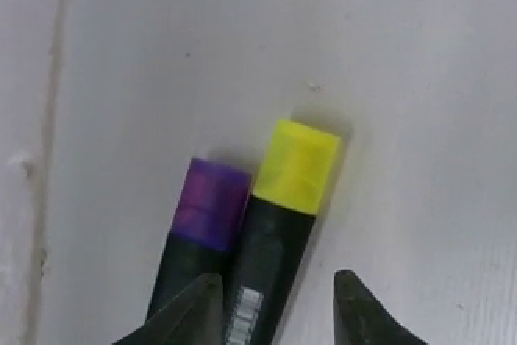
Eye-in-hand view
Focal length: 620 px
Q1. If the purple-capped highlighter @ (214,202) slid steadily leftward across the picture while the yellow-capped highlighter @ (297,161) stayed put, would their side-to-side gap shrink at first?
A. yes
B. no
A1. B. no

Q2. If the arm is centered on the yellow-capped highlighter @ (297,161) and needs to be centered on the purple-capped highlighter @ (214,202), does it move left or right in the camera view?
A. right
B. left
A2. B. left

